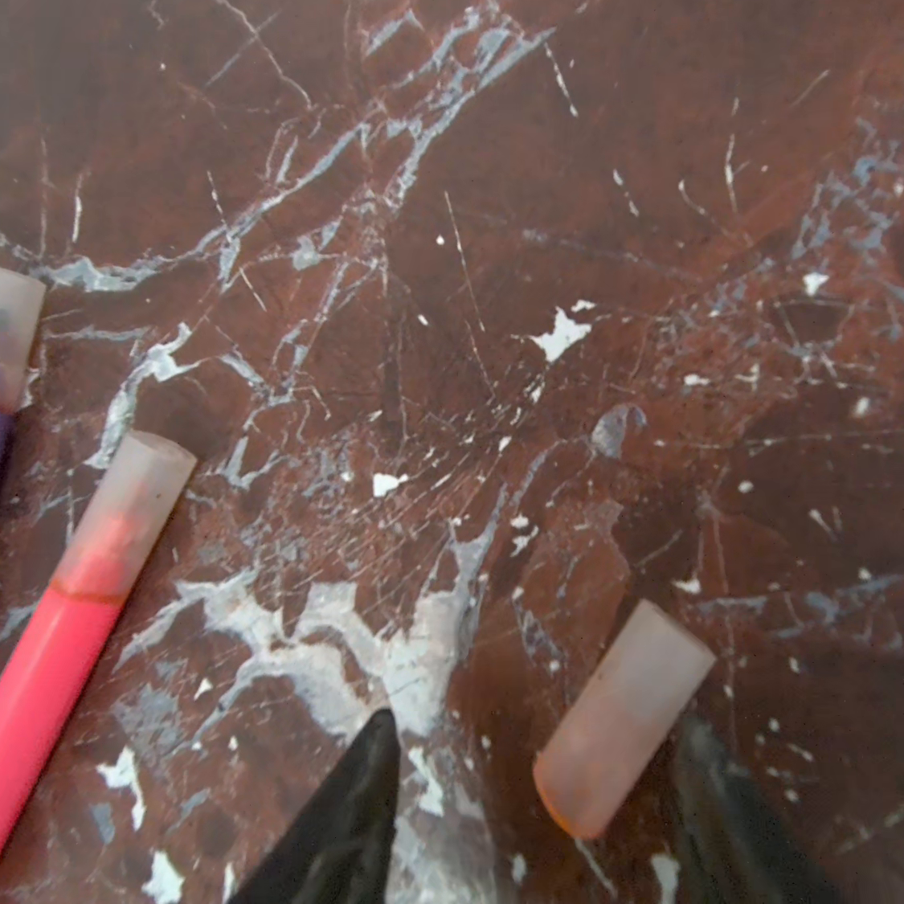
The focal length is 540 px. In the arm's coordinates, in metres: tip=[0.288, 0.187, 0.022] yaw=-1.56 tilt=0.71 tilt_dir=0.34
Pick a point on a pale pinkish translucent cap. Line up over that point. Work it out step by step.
Pale pinkish translucent cap: at (653, 668)
Where the gripper would land: (540, 713)
Gap right in the image ~ 0.022 m
Gap up in the image ~ 0.009 m
Image right, in the arm's axes = (cos(yaw), sin(yaw)) = (cos(-1.56), sin(-1.56)) = (0.011, -1.000)
Image up, in the arm's axes = (-sin(yaw), cos(yaw)) = (1.000, 0.011)
Move = gap right * image right + gap up * image up = 0.022 * (0.011, -1.000) + 0.009 * (1.000, 0.011) = (0.009, -0.022) m
Goal = tip + move = (0.288, 0.187) + (0.009, -0.022) = (0.297, 0.165) m
Length of the move = sqrt(0.009**2 + (-0.022)**2) = 0.024 m
Lined up to begin with (within 0.02 m)? 0.024 >= 0.02, so no
